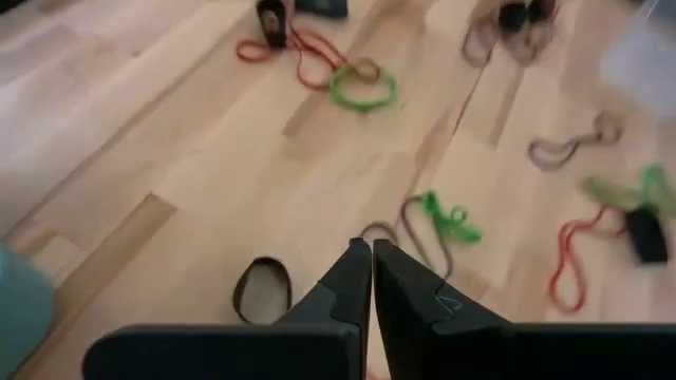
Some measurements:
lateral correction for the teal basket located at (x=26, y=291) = Left by 6.7 inches
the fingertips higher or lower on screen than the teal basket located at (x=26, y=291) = Higher
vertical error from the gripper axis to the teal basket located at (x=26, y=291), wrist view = Down by 2.0 inches
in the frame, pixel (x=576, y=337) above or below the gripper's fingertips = Below
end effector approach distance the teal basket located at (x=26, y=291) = 1.9 inches
